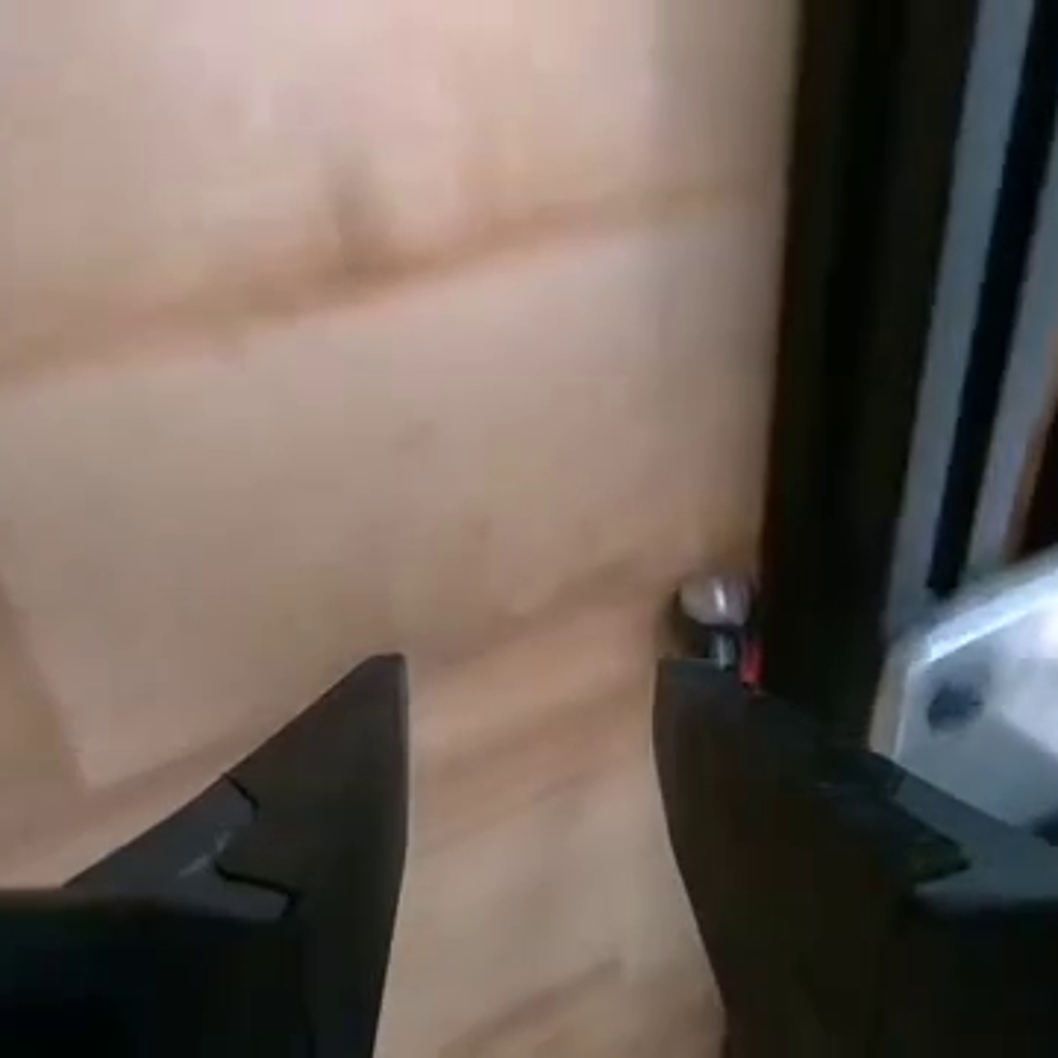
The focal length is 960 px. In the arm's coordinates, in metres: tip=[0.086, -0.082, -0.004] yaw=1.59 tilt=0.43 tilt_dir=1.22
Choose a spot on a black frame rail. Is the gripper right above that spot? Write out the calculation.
Black frame rail: pixel (880, 351)
Going straight down, the gripper lands at: (515, 654)
Offset right in the image: about 0.037 m
Offset up in the image: about 0.036 m
Image right, in the arm's axes = (cos(yaw), sin(yaw)) = (cos(1.59), sin(1.59)) = (-0.019, 1.000)
Image up, in the arm's axes = (-sin(yaw), cos(yaw)) = (-1.000, -0.019)
Move = offset right * image right + offset up * image up = 0.037 * (-0.019, 1.000) + 0.036 * (-1.000, -0.019) = (-0.037, 0.036) m
New position = tip + move = (0.086, -0.082) + (-0.037, 0.036) = (0.049, -0.046) m
Distance to move = sqrt((-0.037)^2 + 0.036^2) = 0.052 m
Lined up (within 0.02 m)? 0.052 >= 0.02, so no
